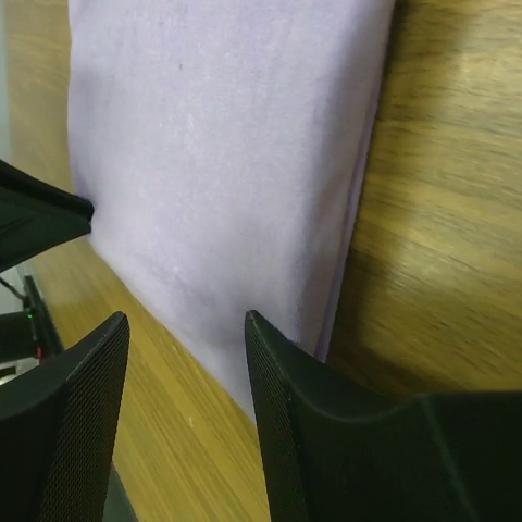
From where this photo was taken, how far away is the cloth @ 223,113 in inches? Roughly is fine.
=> I'd estimate 5 inches.
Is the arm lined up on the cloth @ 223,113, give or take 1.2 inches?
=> no
